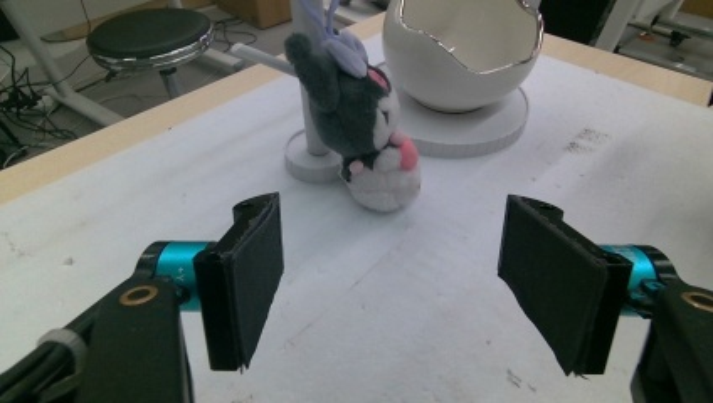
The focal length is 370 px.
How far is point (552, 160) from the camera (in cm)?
31.2
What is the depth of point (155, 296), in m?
0.064
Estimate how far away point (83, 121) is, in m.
1.405
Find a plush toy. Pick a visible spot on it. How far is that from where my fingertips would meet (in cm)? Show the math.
Where the fingertips would meet: pixel (387, 225), depth ≈ 11.4 cm
Plush toy: pixel (355, 109), depth ≈ 21.4 cm
Forward = object depth - fingertip depth = 21.4 - 11.4 = 10.0 cm
Right of the fingertips ≈ -1.0 cm
Down from the fingertips ≈ -6.1 cm
Straight-line distance = √(forward² + right² + down²) = √(10.0² + (-1.0)² + (-6.1)²) = 11.8 cm
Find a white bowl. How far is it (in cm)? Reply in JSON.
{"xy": [461, 44], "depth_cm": 35.7}
